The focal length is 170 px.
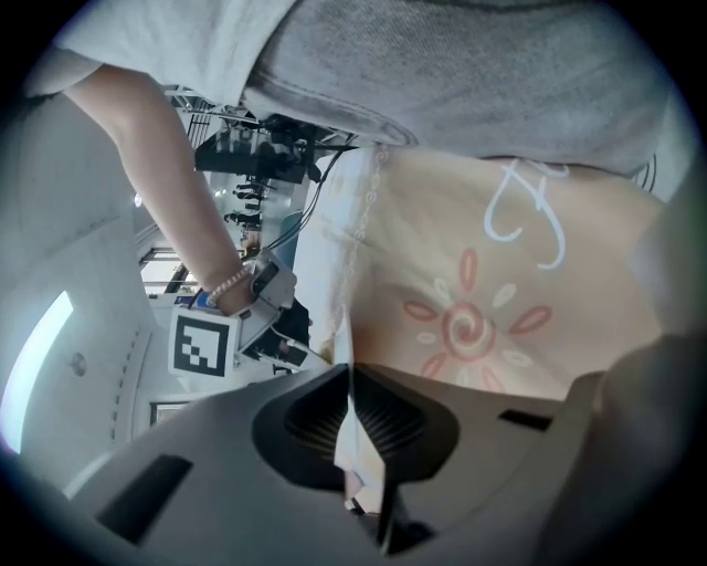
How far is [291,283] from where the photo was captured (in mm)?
188

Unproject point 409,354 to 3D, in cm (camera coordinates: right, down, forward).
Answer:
(5.5, 6.8, 14.6)

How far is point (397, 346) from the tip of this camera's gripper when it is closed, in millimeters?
63

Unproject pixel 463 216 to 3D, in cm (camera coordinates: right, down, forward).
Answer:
(8.3, -4.9, 10.6)

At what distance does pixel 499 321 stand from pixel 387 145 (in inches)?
8.32

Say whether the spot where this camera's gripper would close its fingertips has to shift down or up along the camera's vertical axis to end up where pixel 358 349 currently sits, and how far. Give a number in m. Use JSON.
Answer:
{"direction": "down", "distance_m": 0.036}

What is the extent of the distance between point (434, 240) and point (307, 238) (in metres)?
0.29

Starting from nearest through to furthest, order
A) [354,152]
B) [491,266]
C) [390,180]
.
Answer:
[491,266] → [390,180] → [354,152]

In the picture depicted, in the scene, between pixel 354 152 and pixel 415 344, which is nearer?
pixel 415 344

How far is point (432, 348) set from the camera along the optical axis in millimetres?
127

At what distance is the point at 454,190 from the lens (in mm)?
109

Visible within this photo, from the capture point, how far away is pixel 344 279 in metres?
0.24

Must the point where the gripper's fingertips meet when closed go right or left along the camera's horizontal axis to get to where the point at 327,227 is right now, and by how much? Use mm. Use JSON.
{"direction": "left", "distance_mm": 49}

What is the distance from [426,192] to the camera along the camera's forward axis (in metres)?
0.13

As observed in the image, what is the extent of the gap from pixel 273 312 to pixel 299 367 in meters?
0.07

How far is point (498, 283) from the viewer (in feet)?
0.29

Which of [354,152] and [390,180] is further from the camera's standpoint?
[354,152]

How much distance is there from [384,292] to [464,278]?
0.08m

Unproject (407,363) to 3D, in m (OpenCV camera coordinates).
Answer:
(0.054, 0.078, 0.148)

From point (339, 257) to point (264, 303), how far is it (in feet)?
0.43

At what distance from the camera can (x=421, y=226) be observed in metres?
0.14

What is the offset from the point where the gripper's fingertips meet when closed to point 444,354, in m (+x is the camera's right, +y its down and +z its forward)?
(0.067, 0.005, 0.008)

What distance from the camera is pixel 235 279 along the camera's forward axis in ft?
0.51

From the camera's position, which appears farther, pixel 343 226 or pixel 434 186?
pixel 343 226

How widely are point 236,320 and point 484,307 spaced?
0.21 m

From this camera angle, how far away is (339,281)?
251mm

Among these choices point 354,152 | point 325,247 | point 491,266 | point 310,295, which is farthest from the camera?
point 310,295
